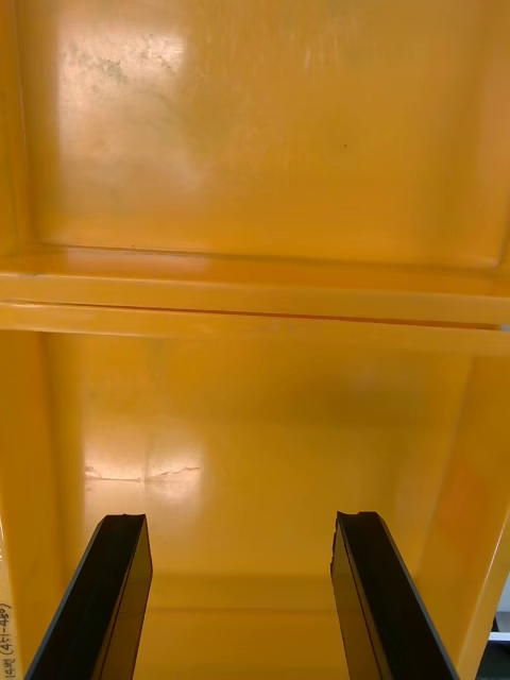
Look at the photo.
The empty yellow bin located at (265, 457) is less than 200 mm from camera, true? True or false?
false
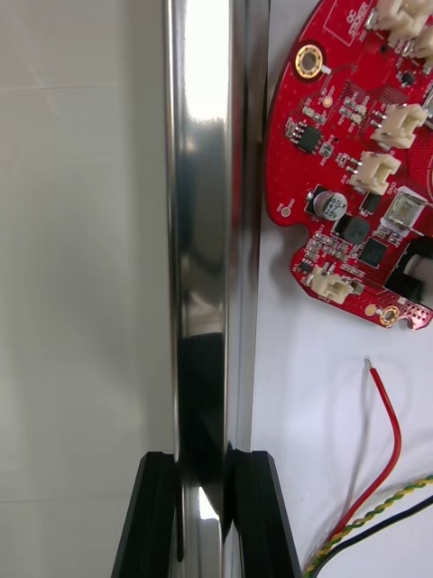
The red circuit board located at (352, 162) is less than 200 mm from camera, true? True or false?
true
